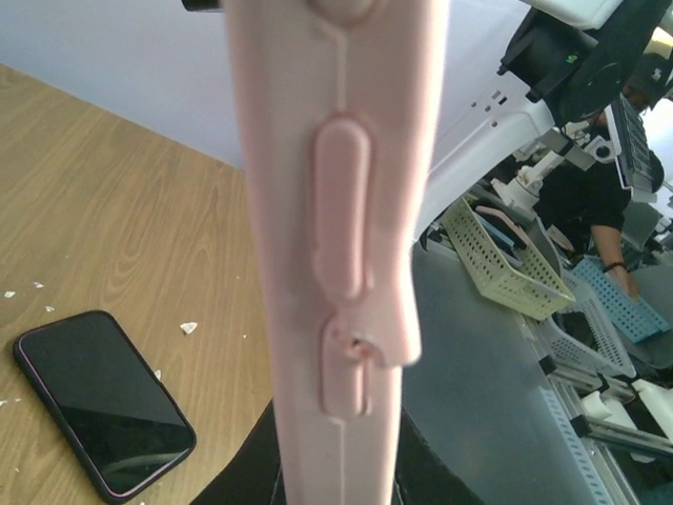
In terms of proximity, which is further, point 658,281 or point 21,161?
point 658,281

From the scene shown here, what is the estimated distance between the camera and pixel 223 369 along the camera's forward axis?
401mm

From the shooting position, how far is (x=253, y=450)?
0.202 ft

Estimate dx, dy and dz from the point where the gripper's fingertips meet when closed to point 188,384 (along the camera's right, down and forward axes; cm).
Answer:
(-13.3, 8.1, 27.5)

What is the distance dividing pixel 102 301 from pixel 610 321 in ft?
4.067

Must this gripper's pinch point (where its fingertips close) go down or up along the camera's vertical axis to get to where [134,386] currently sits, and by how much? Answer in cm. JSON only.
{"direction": "down", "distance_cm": 7.1}

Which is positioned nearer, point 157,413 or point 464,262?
point 157,413

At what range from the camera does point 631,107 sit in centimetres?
64.2

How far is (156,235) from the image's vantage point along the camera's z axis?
0.473 m

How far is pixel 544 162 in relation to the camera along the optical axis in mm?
1336

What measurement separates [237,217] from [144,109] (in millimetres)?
253

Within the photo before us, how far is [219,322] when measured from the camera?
438 mm

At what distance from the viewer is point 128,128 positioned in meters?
0.584

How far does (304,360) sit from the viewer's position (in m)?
0.052

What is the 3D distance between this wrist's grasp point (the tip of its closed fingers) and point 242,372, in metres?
0.338

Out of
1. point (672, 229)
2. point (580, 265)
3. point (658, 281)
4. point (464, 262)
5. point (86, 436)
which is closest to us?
point (86, 436)

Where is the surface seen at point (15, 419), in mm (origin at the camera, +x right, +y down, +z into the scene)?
(-223, 113, 285)

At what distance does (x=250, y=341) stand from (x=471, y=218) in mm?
606

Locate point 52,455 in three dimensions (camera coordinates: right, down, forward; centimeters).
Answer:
(-19.5, 13.7, 28.2)

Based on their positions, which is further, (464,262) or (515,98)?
(464,262)

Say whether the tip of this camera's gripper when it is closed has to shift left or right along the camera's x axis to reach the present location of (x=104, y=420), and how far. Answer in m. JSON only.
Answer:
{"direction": "left", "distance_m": 0.173}

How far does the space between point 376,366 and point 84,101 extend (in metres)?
0.672

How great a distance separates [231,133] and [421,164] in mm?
704

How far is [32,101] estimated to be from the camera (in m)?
0.515

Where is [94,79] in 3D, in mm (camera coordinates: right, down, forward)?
(-361, -266, 612)

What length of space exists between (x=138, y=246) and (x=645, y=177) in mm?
799

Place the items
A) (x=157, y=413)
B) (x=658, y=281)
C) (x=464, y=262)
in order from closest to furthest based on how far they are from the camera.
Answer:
(x=157, y=413) < (x=464, y=262) < (x=658, y=281)
